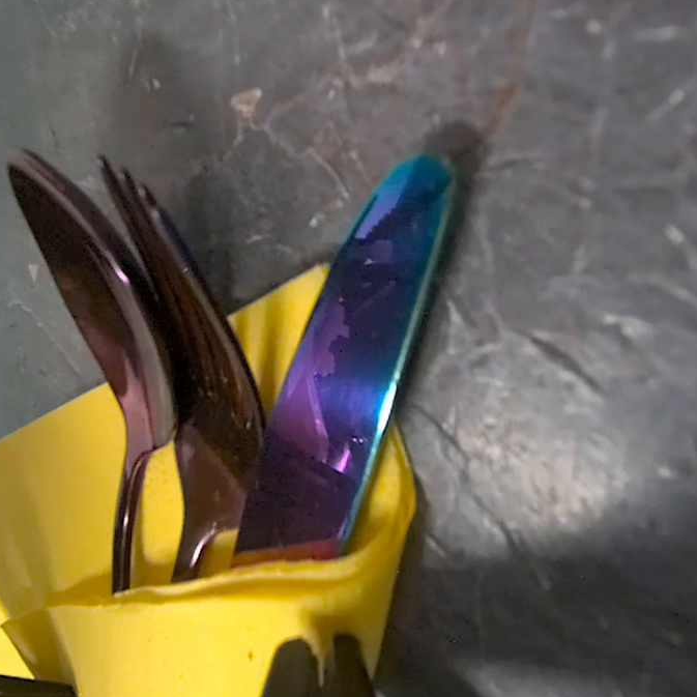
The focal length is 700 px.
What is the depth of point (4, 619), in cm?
21.5
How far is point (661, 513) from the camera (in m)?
0.066
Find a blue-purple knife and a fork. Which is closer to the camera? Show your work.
Blue-purple knife: pixel (335, 403), depth ≈ 8.8 cm
Fork: pixel (218, 441), depth ≈ 10.9 cm
Compare the depths: 8.8 < 10.9
Closer: blue-purple knife
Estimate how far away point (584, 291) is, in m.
0.068
